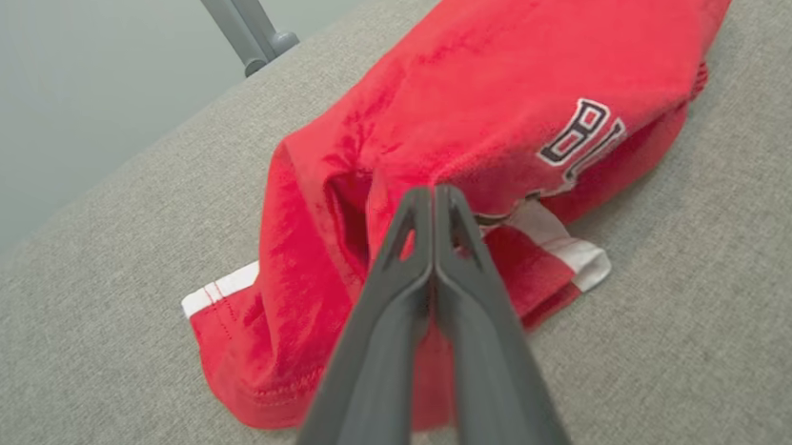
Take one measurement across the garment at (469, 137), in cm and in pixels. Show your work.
Actual span ≈ 12.2 cm
Opposite edges: (391, 50), (598, 281)
Span in the image = sqrt((598 - 391)^2 + (281 - 50)^2) = 310 px
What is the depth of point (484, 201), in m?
0.133
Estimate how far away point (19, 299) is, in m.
0.265
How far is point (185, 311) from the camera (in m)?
0.220
